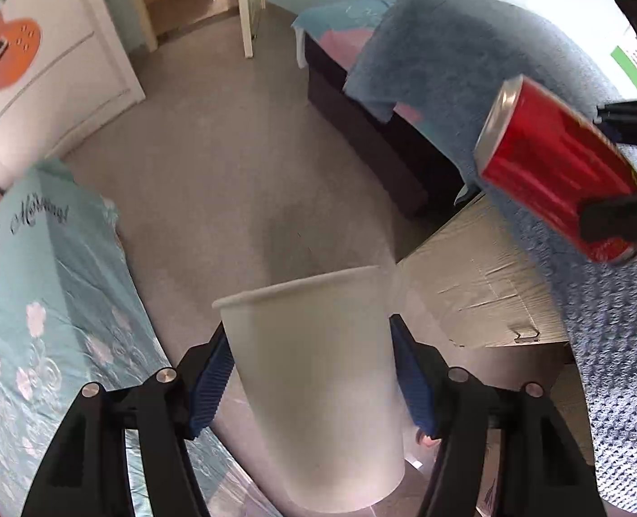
What's the depth of the surface at 443,221 in this frame? Answer: 92.2 centimeters.
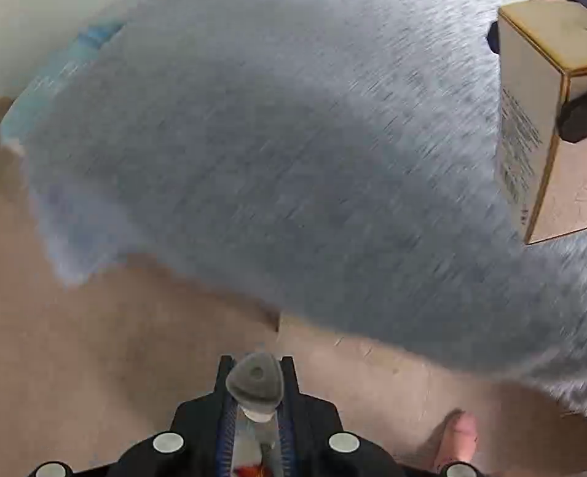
What's the depth of the surface at 411,160 in this frame? Answer: 25.3 centimeters.
